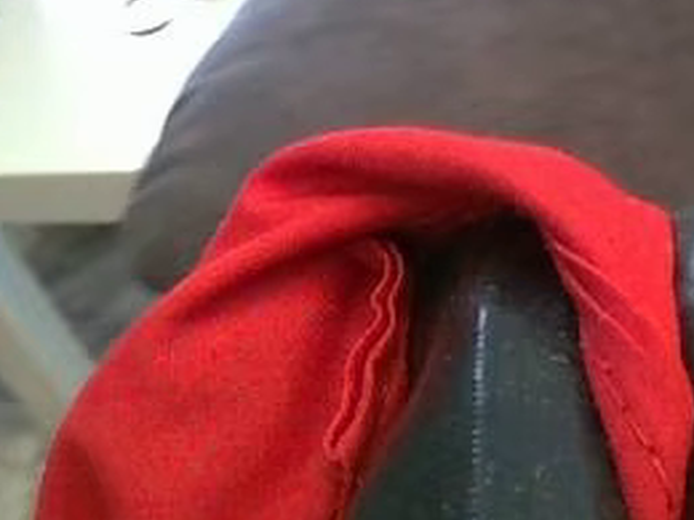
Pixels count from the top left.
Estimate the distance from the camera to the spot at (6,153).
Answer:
82.7 cm
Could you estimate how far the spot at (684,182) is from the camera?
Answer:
34.8 cm
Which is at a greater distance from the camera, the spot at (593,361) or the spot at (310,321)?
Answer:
The spot at (310,321)
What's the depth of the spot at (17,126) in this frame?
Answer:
84.7 cm
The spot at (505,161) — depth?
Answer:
7.7 cm
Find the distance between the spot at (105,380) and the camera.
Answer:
9.6 cm
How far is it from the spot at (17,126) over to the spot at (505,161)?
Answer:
81.6 cm
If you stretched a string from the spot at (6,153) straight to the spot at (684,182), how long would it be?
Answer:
59.8 cm
